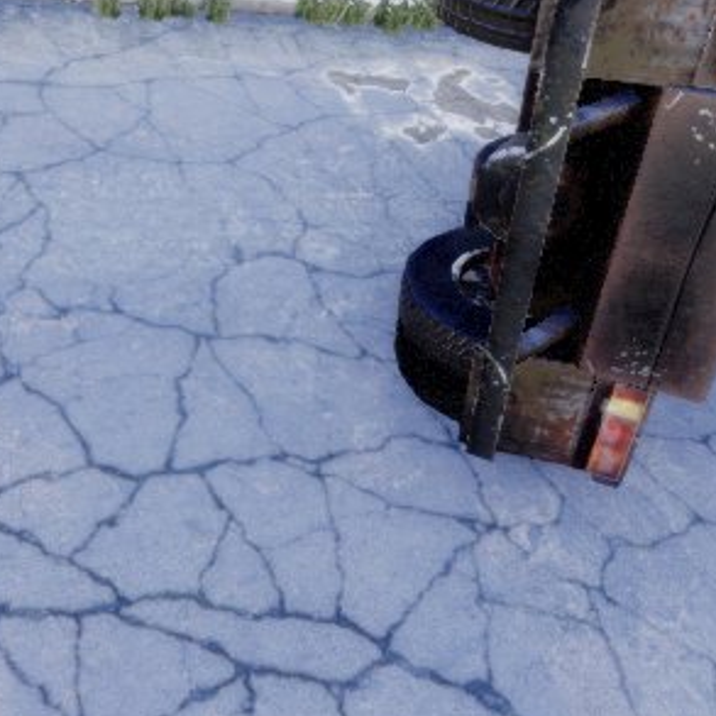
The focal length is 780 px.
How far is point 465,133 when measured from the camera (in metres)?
7.22

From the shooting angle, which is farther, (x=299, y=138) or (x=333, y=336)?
(x=299, y=138)

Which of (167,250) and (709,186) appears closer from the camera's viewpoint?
(709,186)

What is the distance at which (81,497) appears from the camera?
3642mm

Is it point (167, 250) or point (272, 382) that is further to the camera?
point (167, 250)

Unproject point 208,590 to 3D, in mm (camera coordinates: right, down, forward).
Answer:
(-677, 1030, 3466)

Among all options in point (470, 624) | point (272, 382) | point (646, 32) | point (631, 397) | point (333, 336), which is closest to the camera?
point (646, 32)

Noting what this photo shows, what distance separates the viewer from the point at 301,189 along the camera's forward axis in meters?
5.97

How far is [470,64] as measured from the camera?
27.6ft

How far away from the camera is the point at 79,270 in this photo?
477cm

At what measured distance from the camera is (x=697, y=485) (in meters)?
4.63

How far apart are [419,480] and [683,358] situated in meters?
1.41

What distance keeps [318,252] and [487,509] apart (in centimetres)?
220

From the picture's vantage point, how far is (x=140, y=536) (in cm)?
357

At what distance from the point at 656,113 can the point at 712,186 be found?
1.22 feet

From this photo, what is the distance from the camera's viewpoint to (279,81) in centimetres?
721

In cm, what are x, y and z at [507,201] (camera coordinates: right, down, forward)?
(70, -75, 379)

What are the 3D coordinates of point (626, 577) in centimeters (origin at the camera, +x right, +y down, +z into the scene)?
(132, 109, 405)

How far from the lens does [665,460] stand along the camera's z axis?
4712 mm

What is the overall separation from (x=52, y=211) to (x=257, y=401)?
211 centimetres

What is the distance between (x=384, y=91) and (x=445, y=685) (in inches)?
224

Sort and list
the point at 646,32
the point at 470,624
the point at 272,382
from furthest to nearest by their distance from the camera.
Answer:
the point at 272,382 > the point at 470,624 > the point at 646,32

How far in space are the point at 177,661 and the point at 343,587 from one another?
2.69 feet
